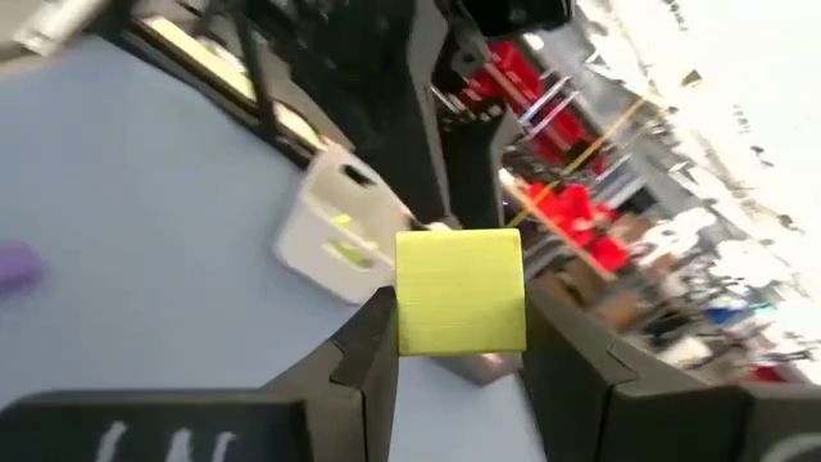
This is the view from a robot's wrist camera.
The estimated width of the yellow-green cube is 0.032 m.
